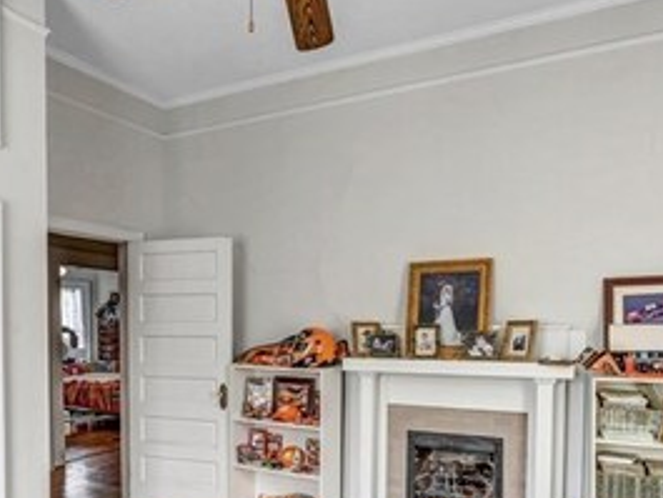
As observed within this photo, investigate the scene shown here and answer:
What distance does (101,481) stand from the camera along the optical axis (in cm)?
475

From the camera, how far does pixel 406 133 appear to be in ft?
12.6

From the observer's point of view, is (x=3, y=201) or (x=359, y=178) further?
(x=359, y=178)

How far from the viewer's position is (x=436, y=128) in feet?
12.3

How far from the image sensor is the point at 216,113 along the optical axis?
4.49 m

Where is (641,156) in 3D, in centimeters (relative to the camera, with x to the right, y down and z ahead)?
(164, -45, 318)

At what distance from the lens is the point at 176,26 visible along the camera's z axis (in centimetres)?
363

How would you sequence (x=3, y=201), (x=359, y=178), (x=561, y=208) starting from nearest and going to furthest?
1. (x=3, y=201)
2. (x=561, y=208)
3. (x=359, y=178)

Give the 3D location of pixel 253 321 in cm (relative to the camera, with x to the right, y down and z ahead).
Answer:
(-56, 57, 418)

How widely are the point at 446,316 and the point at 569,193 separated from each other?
96 centimetres

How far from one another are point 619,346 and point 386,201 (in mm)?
1644

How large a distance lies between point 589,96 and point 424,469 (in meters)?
2.31

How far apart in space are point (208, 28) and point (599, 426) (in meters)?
3.12

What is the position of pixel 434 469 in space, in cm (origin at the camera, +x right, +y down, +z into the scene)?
(62, 135, 332)

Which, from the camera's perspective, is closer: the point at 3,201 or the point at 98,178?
the point at 3,201

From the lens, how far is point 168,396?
406 cm

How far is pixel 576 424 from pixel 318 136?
2452mm

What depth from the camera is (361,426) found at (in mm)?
3415

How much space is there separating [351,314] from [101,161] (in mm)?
2005

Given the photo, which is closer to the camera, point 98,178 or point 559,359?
point 559,359

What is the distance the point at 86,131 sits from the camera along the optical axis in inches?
159

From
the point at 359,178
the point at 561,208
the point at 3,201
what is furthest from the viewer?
the point at 359,178

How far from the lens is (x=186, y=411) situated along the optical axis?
398 centimetres
